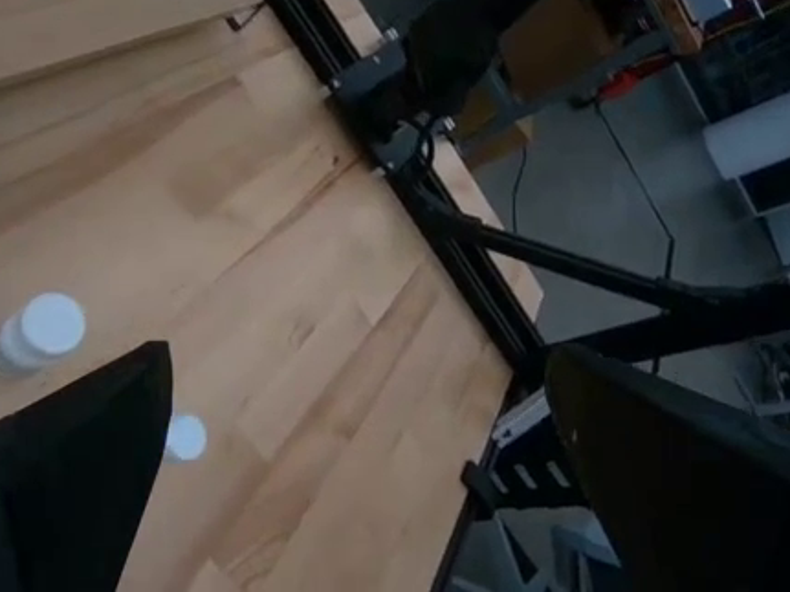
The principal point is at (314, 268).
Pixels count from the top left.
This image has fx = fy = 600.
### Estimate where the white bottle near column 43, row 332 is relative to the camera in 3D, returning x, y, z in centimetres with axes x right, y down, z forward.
-14.0, 3.3, 30.6

